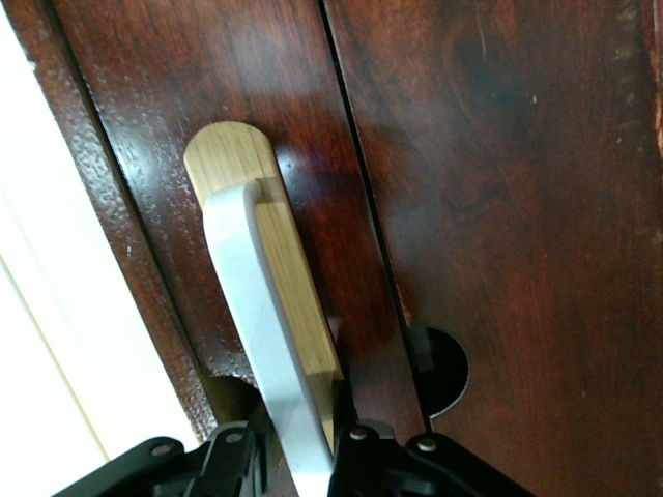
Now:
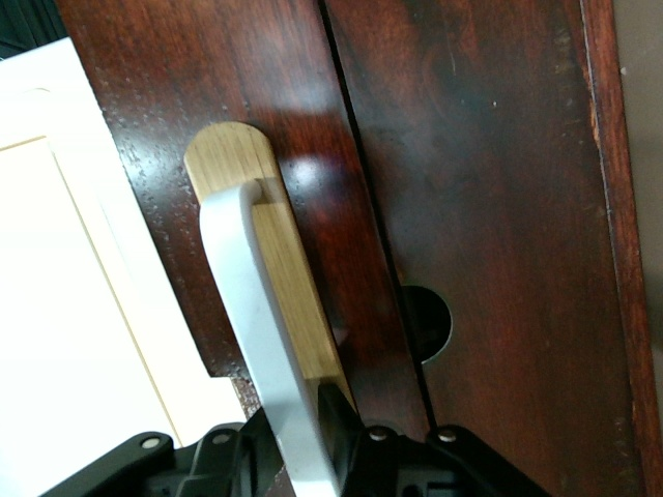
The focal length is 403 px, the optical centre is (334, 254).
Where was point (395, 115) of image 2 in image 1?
[405, 111]
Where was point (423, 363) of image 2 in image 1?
[432, 417]
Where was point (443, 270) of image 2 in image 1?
[461, 308]
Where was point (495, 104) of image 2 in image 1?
[535, 99]
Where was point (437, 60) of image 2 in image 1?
[462, 39]
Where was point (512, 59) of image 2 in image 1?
[560, 40]
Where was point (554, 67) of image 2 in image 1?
[614, 51]
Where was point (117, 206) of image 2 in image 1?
[38, 226]
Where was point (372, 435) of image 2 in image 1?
on the gripper
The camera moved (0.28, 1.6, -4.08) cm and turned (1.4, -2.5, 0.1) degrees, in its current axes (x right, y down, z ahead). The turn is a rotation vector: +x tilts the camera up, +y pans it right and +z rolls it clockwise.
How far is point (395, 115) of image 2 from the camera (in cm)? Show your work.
In image 1: (405, 111)
Lens distortion: small
Without the rotation = (405, 111) rotated by (-1.4, 2.5, -0.1) degrees = (422, 121)
Disparity in x = 422 - 395 = 27 px
Pixels from centre = 422 - 334 = 88 px
Depth = (focal length · move right - pixels from centre · move ahead) / disparity = (403 · 0.28 - 88 · (-4.08)) / 27 = (112.84 - (-359.04)) / 27 = 471.88 / 27 = 17.5 cm
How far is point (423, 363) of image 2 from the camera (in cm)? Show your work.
In image 1: (432, 417)
Lens distortion: small
Without the rotation = (432, 417) rotated by (-1.4, 2.5, -0.1) degrees = (452, 430)
Disparity in y = 430 - 363 = 67 px
Pixels from centre = 430 - 254 = 176 px
Depth = (focal length · move down - pixels from centre · move ahead) / disparity = (403 · 1.6 - 176 · (-4.08)) / 67 = (644.8 - (-718.08)) / 67 = 1362.88 / 67 = 20.3 cm
